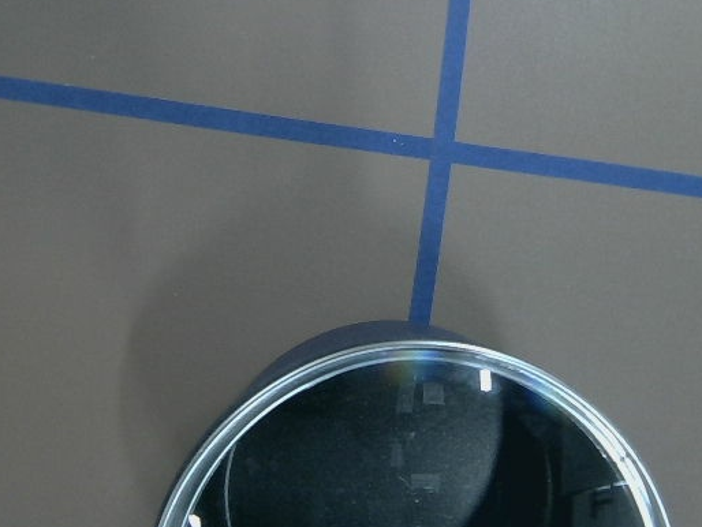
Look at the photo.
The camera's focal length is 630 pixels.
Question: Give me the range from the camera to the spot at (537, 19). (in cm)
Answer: 28.9 cm

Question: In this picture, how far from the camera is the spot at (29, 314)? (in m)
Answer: 0.288 m

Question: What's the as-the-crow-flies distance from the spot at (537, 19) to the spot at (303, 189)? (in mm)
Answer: 133 mm

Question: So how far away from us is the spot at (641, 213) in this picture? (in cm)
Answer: 29.5 cm

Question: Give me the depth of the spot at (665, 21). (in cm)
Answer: 29.1 cm

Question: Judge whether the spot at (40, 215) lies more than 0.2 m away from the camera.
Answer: yes

